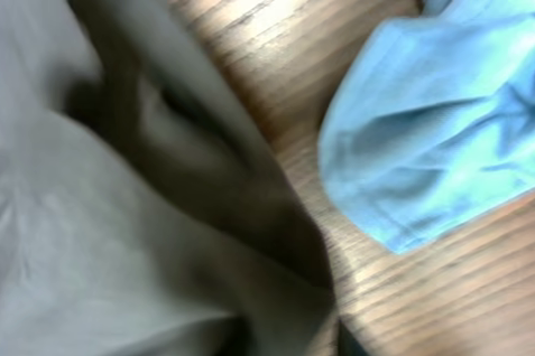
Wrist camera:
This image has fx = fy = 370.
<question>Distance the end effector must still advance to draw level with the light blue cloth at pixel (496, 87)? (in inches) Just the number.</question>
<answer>2.7</answer>
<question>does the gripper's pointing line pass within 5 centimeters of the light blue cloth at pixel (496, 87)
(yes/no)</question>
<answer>no</answer>
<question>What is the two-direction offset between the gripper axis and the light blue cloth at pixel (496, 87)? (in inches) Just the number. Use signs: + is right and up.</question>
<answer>(3.0, 2.1)</answer>
